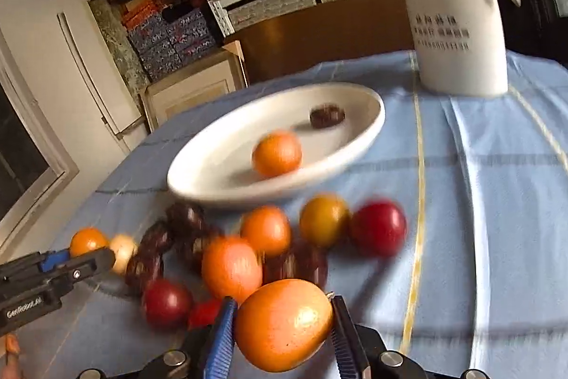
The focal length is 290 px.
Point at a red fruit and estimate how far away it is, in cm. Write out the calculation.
Location: (377, 225)
Opposite edges: (375, 255), (381, 199)
Apparent size = √((381 − 375)² + (255 − 199)²) = 56 px
True size ≈ 3.5 cm
Distance from the camera = focal length × true size / apparent size = 290 × 3.5 / 56 = 18.1 cm
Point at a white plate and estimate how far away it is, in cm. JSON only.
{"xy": [212, 170], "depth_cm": 35.0}
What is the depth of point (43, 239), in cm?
95.7
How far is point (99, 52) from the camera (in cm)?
108.5
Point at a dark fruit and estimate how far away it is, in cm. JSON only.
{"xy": [328, 115], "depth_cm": 31.4}
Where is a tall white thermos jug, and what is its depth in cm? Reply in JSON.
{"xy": [453, 11], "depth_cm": 22.4}
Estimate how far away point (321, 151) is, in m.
0.295
